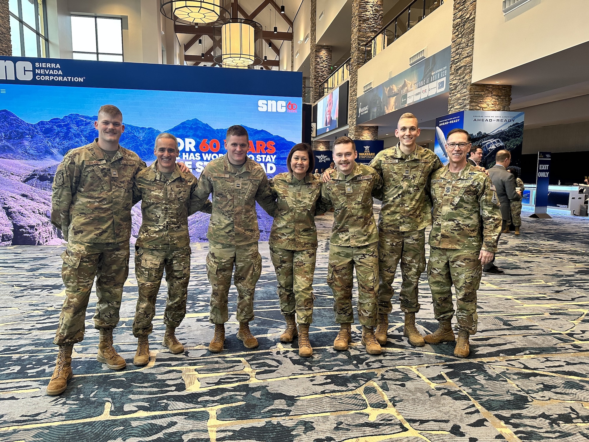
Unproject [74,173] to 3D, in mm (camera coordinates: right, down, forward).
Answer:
(-1398, -305, 2529)

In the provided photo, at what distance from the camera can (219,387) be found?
95.0 inches

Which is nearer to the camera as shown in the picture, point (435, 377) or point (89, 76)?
point (435, 377)

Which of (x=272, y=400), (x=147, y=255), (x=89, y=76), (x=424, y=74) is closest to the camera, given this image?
(x=272, y=400)

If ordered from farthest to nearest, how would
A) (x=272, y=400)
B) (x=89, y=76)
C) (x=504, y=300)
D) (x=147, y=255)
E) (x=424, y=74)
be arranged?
1. (x=424, y=74)
2. (x=89, y=76)
3. (x=504, y=300)
4. (x=147, y=255)
5. (x=272, y=400)

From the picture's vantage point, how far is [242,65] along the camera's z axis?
472 inches

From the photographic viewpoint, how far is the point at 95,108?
260 inches

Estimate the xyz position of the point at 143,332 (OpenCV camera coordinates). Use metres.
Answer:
(-1.04, 0.77, 2.73)

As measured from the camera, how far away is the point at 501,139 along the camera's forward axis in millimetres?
8445

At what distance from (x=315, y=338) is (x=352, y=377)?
0.65 metres

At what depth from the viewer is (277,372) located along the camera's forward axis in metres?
2.61

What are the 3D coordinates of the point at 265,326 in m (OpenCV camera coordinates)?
(-0.25, 0.91, 3.41)

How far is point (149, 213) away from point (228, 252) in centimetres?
61

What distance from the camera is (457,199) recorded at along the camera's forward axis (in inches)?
111

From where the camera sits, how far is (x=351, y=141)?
2.86 metres

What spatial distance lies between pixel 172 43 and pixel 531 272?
884 inches

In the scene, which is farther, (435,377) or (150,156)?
(150,156)

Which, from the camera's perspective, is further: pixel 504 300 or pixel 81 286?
pixel 504 300

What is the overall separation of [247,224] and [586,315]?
3.25 m

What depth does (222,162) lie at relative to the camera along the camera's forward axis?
2926 millimetres

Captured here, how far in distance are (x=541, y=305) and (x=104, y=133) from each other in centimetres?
421

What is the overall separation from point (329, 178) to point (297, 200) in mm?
291

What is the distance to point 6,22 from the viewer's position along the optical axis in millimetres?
10914
